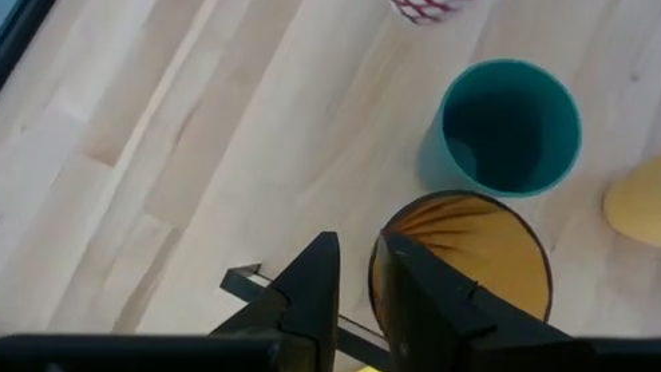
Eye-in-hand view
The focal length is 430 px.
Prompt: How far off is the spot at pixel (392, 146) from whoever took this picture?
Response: Its depth is about 43.1 centimetres.

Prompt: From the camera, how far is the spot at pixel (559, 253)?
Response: Somewhere near 42.6 centimetres.

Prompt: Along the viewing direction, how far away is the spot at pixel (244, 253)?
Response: 41.0 centimetres or so.

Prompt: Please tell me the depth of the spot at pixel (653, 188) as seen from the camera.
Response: It's 35.8 centimetres away.

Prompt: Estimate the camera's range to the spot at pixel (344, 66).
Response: Maybe 44.4 centimetres.

